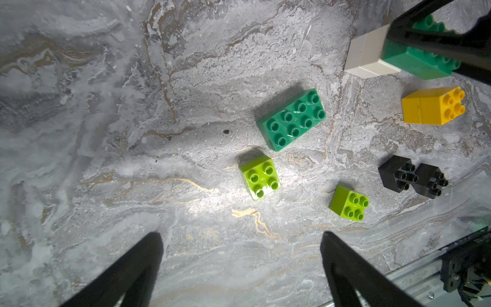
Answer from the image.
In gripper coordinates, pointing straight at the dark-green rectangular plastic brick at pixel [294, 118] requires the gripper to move up.
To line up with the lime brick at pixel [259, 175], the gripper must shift right.
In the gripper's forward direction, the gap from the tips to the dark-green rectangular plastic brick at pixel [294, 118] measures 9 cm.
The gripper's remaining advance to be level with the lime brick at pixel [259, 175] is 7 cm.
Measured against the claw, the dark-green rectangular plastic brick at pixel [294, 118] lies right.
